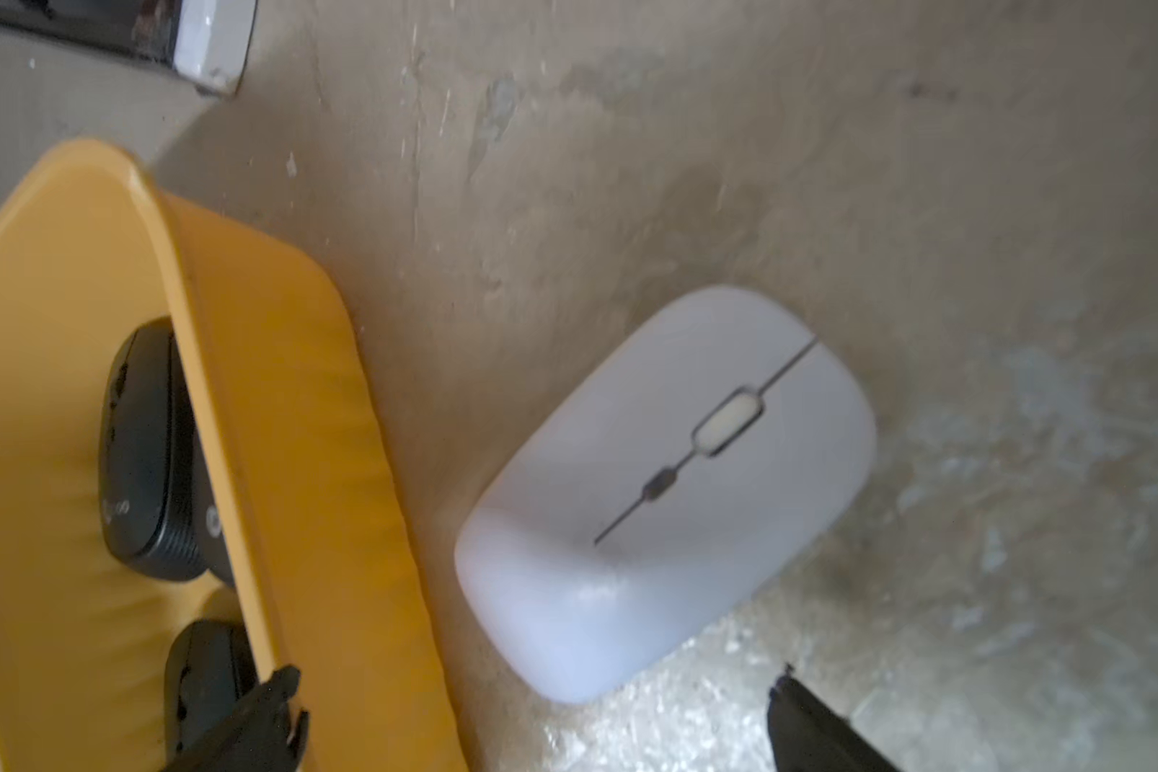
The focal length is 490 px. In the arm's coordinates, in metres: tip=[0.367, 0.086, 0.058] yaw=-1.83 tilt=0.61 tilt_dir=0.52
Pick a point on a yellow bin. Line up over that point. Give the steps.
Yellow bin: pixel (96, 254)
Where the gripper would land: (573, 647)
Error right in the picture ≈ -0.157 m
Error up in the picture ≈ 0.101 m
Picture right, in the arm's axes = (cos(yaw), sin(yaw)) = (cos(-1.83), sin(-1.83)) = (-0.256, -0.967)
Picture up, in the arm's axes = (-sin(yaw), cos(yaw)) = (0.967, -0.256)
Move = error right × picture right + error up × picture up = -0.157 × (-0.256, -0.967) + 0.101 × (0.967, -0.256) = (0.138, 0.126) m
Goal = tip + move = (0.367, 0.086) + (0.138, 0.126) = (0.505, 0.212) m
Distance to move = √(0.138² + 0.126²) = 0.187 m
Lined up before the move (within 0.02 m)? 0.187 ≥ 0.02, so no
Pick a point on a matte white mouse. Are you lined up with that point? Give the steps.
Matte white mouse: pixel (701, 458)
Where the gripper would land: (573, 647)
Error right in the picture ≈ 0.029 m
Error up in the picture ≈ 0.046 m
Picture right, in the arm's axes = (cos(yaw), sin(yaw)) = (cos(-1.83), sin(-1.83)) = (-0.256, -0.967)
Picture up, in the arm's axes = (-sin(yaw), cos(yaw)) = (0.967, -0.256)
Move = error right × picture right + error up × picture up = 0.029 × (-0.256, -0.967) + 0.046 × (0.967, -0.256) = (0.037, -0.040) m
Goal = tip + move = (0.367, 0.086) + (0.037, -0.040) = (0.404, 0.046) m
Distance to move = √(0.037² + (-0.040)²) = 0.054 m
Lined up (within 0.02 m)? 0.054 ≥ 0.02, so no
